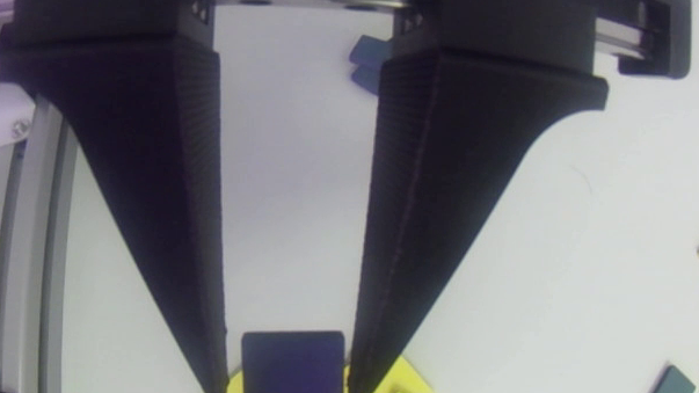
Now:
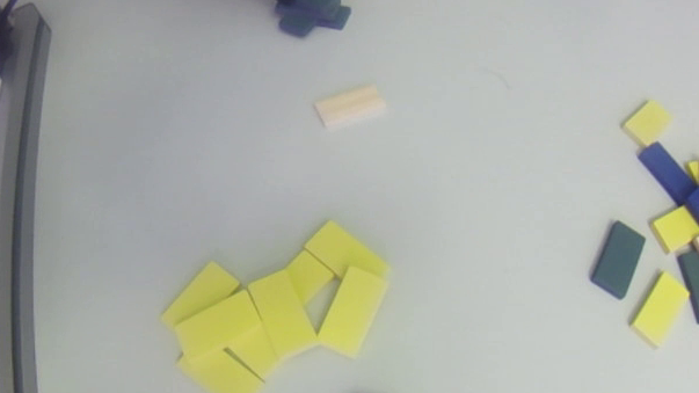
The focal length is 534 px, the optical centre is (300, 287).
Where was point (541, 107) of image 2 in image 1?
[622, 221]
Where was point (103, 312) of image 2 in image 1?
[135, 391]
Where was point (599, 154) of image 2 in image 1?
[671, 285]
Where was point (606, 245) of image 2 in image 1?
[656, 390]
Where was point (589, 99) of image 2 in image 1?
[671, 215]
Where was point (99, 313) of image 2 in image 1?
[130, 392]
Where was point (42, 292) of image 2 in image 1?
[71, 355]
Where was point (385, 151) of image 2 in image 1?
hidden
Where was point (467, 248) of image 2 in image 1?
[519, 382]
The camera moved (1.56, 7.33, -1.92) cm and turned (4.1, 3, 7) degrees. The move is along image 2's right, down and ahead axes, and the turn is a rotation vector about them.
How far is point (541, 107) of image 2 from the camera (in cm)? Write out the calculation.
Match in image 1: (622, 221)
Lens distortion: too large to triangulate
Estimated depth ≈ 29.7 cm
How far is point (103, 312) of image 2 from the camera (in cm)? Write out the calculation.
Match in image 1: (135, 391)
Lens distortion: too large to triangulate
Estimated depth ≈ 28.4 cm
